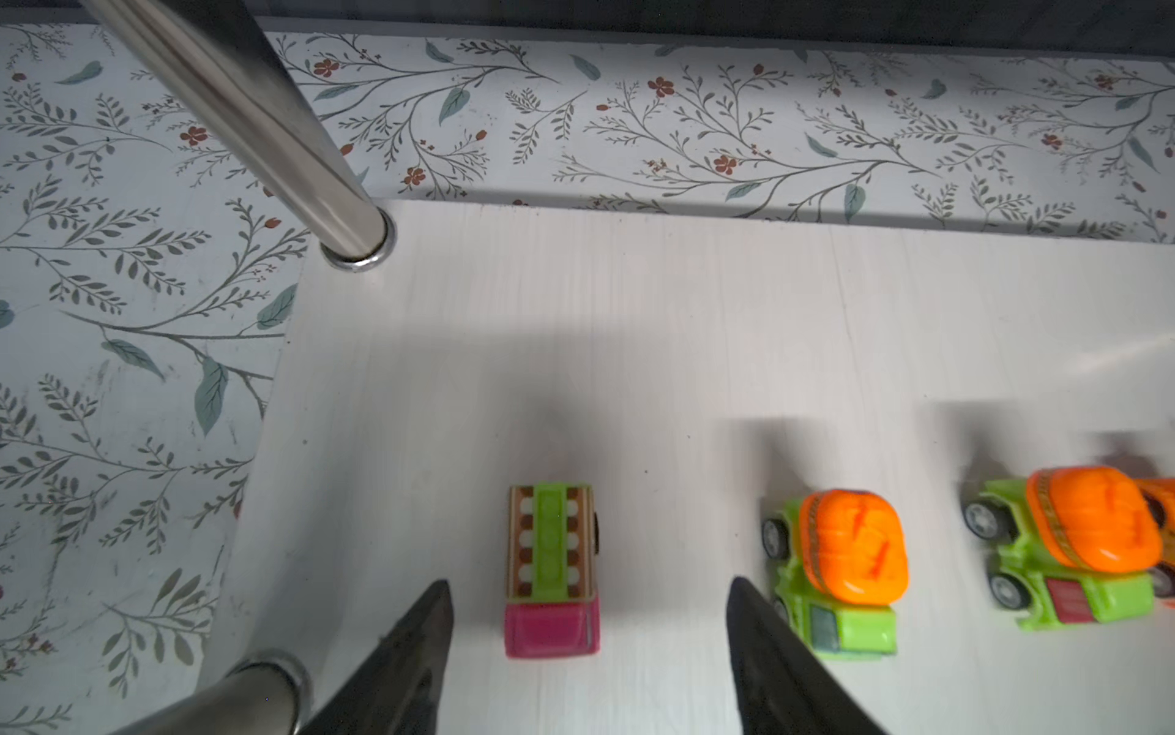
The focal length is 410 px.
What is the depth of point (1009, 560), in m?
0.14
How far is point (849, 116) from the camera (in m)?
0.31
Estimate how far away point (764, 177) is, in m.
0.28
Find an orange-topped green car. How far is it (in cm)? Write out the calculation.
Pixel: (834, 537)
Opposite edges: (775, 587), (907, 565)
Apparent size = sqrt((907 - 775)^2 + (587 - 565)^2) = 134 px
Real size: about 3.9 cm
Depth = focal length * real size / apparent size = 410 * 3.9 / 134 = 11.9 cm
